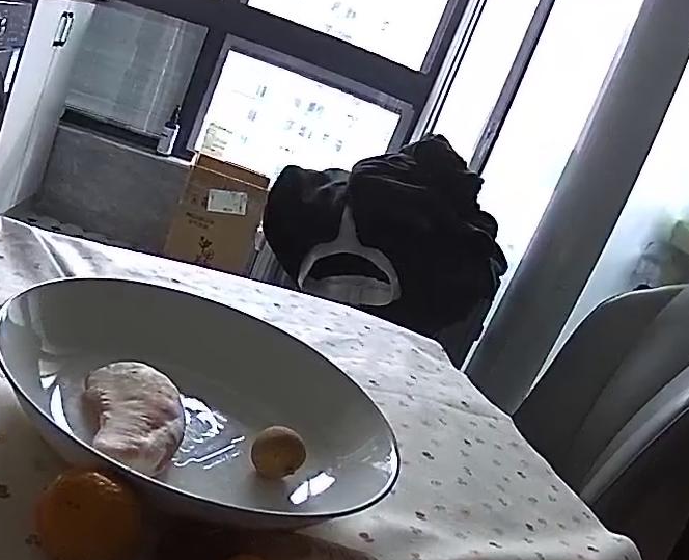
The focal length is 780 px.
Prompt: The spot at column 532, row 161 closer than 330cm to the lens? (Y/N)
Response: Y

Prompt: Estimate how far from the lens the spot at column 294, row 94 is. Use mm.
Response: Approx. 3005mm

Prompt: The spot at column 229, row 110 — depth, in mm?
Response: Approx. 2996mm

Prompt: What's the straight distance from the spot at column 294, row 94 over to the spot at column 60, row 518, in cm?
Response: Approx. 287.5cm

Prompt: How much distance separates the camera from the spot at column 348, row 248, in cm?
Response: Approx. 139.0cm

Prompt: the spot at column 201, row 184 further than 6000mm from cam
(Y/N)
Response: N

